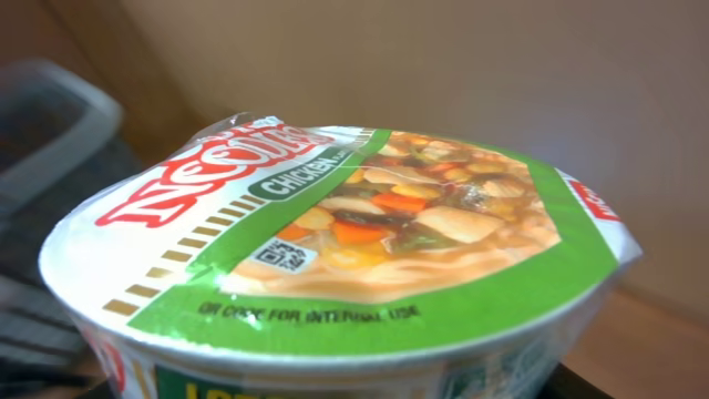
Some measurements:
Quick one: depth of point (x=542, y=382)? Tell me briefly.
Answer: The depth is 0.060 meters.
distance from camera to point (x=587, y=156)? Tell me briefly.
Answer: Roughly 0.349 meters from the viewpoint.
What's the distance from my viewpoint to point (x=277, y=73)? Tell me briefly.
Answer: 0.563 meters or so.
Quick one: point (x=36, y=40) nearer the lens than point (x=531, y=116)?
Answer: No
